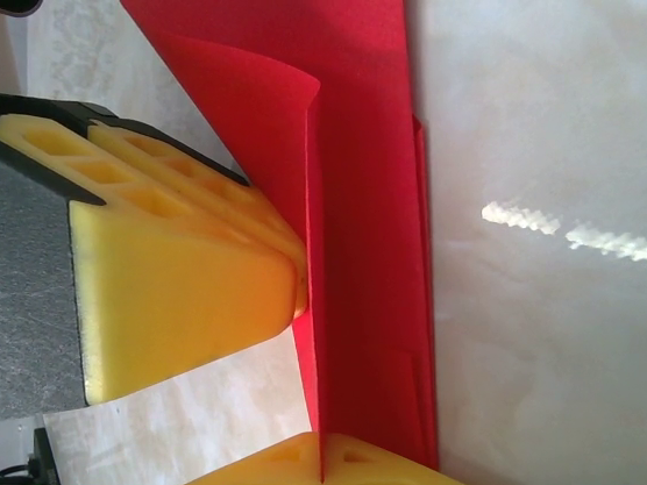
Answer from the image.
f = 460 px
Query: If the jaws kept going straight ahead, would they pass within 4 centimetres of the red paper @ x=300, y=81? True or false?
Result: False
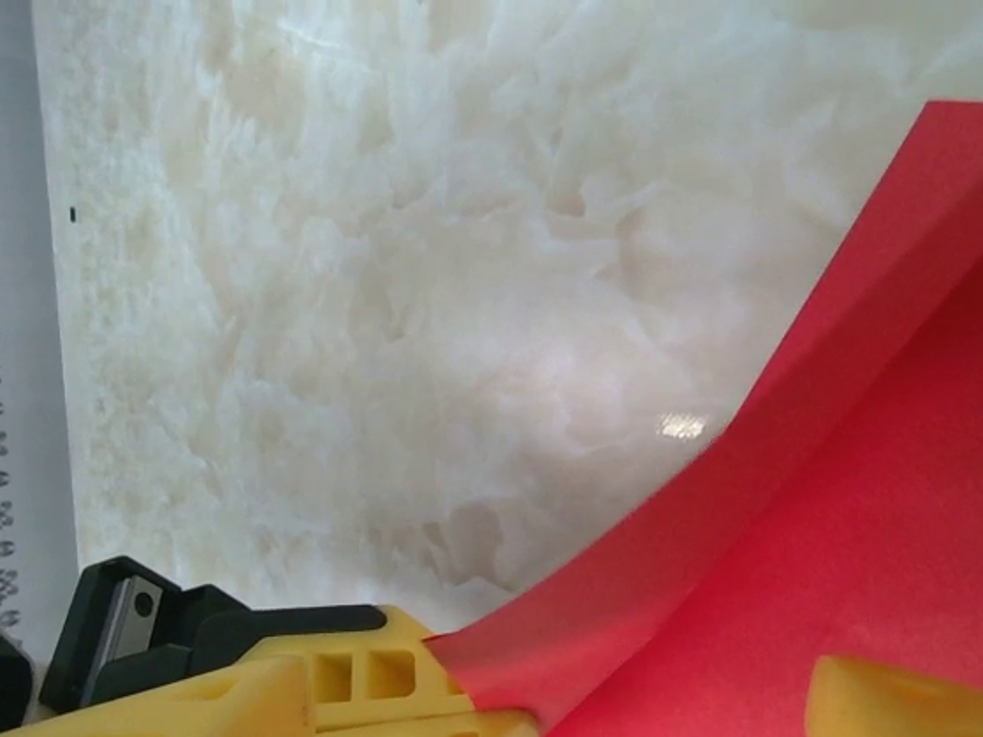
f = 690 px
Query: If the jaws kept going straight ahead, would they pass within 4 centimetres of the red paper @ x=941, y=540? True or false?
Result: False
